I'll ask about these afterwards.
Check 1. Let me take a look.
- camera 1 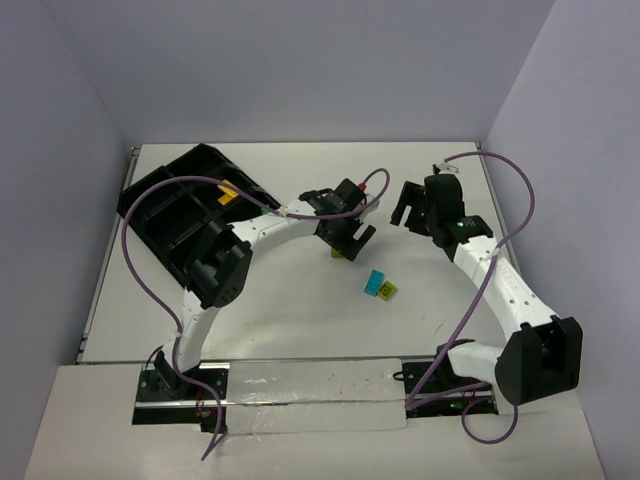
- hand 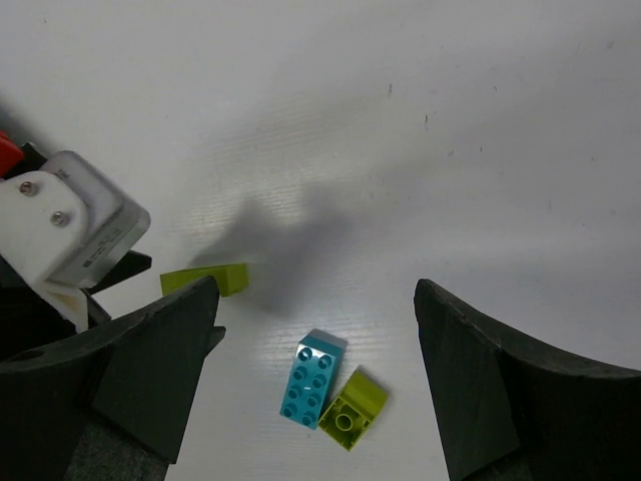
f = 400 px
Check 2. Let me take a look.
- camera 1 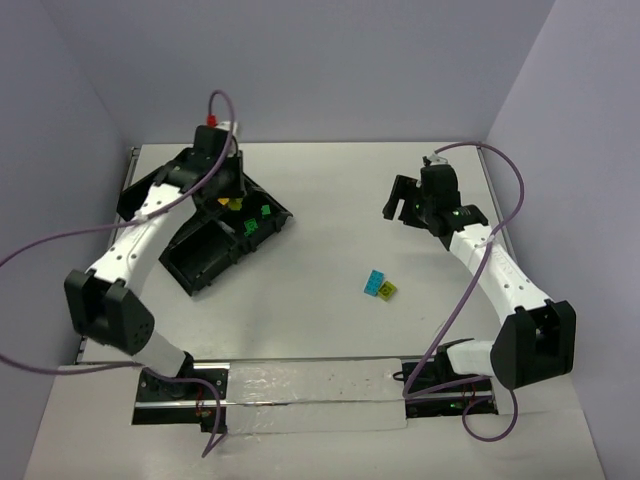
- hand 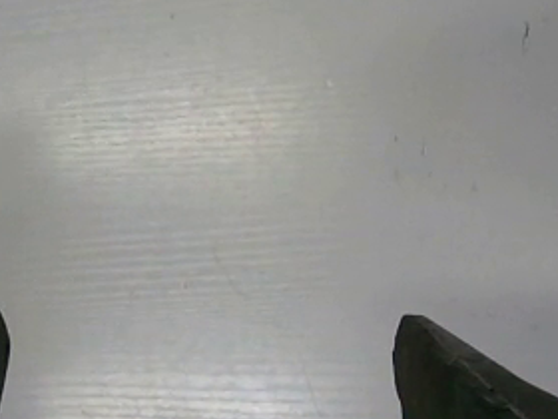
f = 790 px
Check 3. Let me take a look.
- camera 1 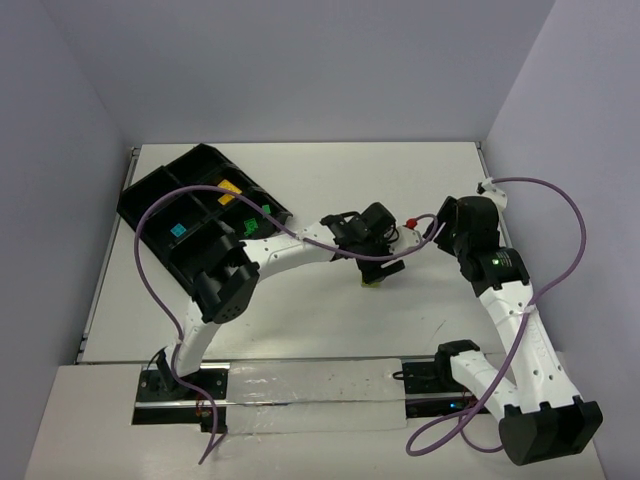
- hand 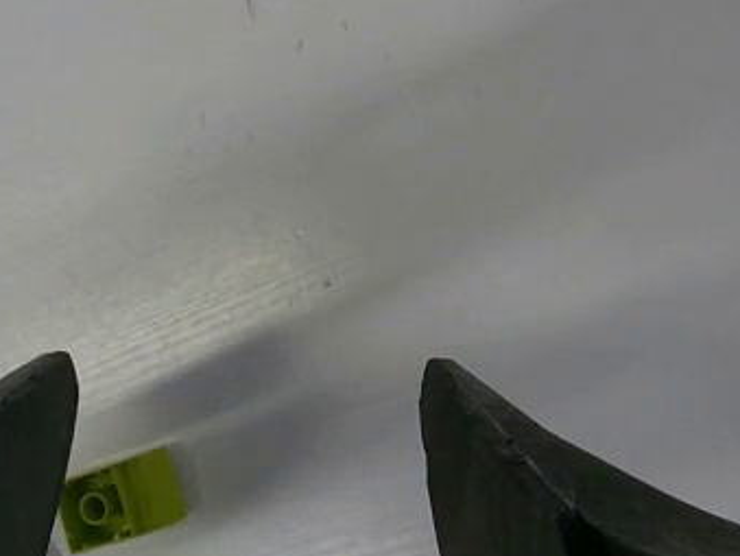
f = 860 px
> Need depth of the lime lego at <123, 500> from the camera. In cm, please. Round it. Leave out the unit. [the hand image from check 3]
34
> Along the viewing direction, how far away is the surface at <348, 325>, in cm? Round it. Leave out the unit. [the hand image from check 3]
35
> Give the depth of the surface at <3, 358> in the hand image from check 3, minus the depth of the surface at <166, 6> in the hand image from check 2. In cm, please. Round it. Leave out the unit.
6
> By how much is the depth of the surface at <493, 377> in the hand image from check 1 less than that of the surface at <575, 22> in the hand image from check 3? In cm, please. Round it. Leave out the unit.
26
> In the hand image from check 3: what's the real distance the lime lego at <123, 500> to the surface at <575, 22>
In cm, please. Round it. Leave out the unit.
26
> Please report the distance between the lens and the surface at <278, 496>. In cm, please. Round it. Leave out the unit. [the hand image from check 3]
35
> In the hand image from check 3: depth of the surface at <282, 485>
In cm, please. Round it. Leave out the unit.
35
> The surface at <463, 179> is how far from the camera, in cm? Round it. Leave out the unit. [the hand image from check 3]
34
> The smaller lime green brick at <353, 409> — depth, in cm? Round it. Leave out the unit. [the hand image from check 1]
30
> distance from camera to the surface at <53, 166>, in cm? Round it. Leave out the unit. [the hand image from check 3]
37
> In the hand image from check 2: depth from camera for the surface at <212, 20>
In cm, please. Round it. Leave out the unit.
31
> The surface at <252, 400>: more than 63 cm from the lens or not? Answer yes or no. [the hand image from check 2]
no
